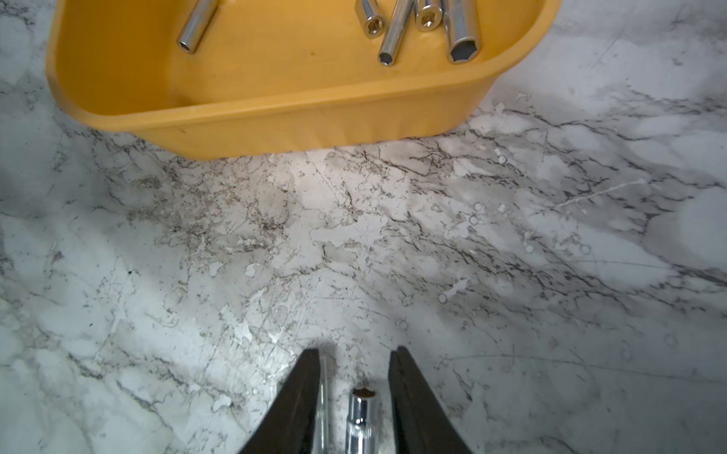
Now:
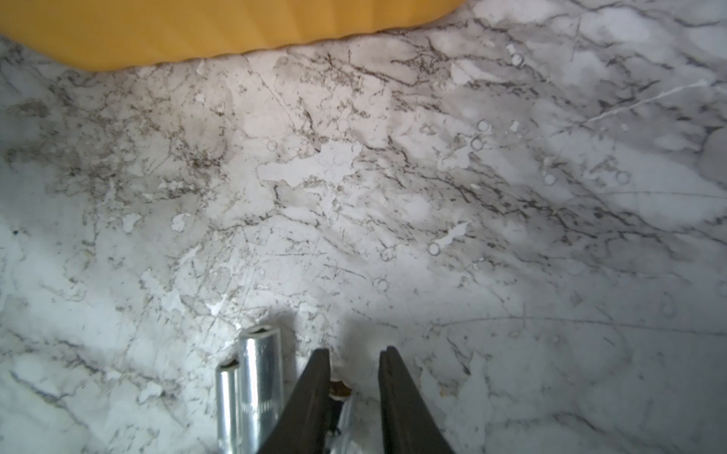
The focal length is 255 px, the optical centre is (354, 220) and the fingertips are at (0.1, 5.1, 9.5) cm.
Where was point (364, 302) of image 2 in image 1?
[389, 337]
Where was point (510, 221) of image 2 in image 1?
[500, 279]
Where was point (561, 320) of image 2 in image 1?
[542, 359]
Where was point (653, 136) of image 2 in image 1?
[607, 219]
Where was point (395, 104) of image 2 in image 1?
[413, 189]
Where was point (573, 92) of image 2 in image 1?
[545, 184]
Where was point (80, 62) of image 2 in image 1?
[187, 153]
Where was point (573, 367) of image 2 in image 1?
[554, 398]
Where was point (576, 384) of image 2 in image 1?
[557, 413]
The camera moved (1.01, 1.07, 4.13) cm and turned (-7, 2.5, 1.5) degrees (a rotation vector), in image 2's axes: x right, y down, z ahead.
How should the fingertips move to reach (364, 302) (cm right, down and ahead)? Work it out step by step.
Match in image 1: (389, 337)
Lens distortion: small
Without the rotation = (389, 337) rotated by (7, -2.5, -1.5) degrees = (379, 300)
Parallax in x = 379 - 364 = 15 px
Pixels from centre = 379 - 354 = 25 px
Depth = (focal length × move right - pixels from centre × move ahead) / parallax = (255 × 1.01 - 25 × 4.13) / 15 = (257.55 - 103.25) / 15 = 154.3 / 15 = 10.3 cm
Right of the camera ≈ 0.4 cm
Down from the camera ≈ 3.1 cm
From the fingertips = (right, down, depth) - fingertips = (0.4, 3.1, 10.3) - (0.1, 5.1, 9.5) = (0.3, -2.0, 0.8) cm
Between the fingers? no
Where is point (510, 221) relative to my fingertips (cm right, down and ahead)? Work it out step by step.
Match in image 1: (500, 279)
Lens distortion: small
Without the rotation = (500, 279) rotated by (7, -2.5, -1.5) degrees = (484, 242)
Parallax in x = 484 - 510 = -26 px
Pixels from centre = 484 - 354 = 130 px
Depth = (focal length × move right - pixels from centre × move ahead) / parallax = (255 × 1.01 - 130 × 4.13) / (-26) = (257.55 - 536.9) / (-26) = -279.35 / (-26) = 10.7 cm
Right of the camera = (x - centre x) × depth / focal length = (510 - 354) × 10.7 / 255 = 6.5 cm
Down from the camera = (y - centre y) × depth / focal length = (221 - 220) × 10.7 / 255 = 0.0 cm
From the fingertips = (right, down, depth) - fingertips = (6.5, 0.0, 10.7) - (0.1, 5.1, 9.5) = (6.4, -5.1, 1.2) cm
Between the fingers? no
